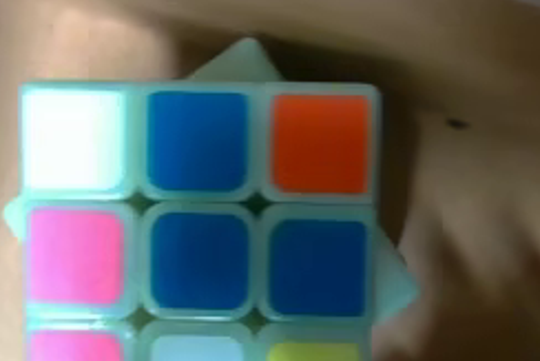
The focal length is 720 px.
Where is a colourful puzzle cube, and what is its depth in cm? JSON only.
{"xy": [200, 182], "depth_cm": 11.4}
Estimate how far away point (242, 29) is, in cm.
13.8
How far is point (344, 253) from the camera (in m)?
0.12
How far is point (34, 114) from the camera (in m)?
0.11
